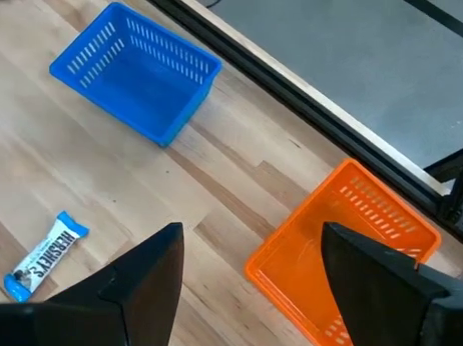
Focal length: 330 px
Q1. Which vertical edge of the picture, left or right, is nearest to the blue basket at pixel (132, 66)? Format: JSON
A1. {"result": "left"}

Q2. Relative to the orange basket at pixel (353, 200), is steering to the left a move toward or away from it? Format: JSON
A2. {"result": "away from"}

